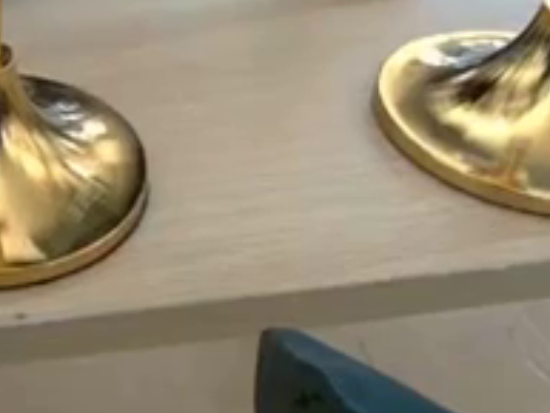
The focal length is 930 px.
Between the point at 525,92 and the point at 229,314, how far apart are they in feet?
0.274

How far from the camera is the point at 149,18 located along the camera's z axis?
257 millimetres

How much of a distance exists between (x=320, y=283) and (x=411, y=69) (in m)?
0.073

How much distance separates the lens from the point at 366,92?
0.796ft

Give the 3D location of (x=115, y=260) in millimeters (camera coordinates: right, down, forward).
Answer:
(-32, 11, 184)

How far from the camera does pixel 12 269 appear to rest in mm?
171

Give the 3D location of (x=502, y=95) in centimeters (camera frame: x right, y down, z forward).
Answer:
(4.7, -2.4, 22.2)

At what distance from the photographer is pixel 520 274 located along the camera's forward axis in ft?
0.678

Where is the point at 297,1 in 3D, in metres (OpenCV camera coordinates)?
(0.005, -0.058, 0.274)

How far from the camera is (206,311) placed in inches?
7.19

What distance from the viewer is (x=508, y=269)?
20.5 cm

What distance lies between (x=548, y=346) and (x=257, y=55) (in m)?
0.205

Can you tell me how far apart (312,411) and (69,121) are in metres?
0.124

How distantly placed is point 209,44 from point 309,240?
76 millimetres

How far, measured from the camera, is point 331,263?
19.5 cm

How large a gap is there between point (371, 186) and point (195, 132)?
0.135 feet

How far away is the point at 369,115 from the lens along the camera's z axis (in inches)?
9.25

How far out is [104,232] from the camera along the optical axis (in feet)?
0.598
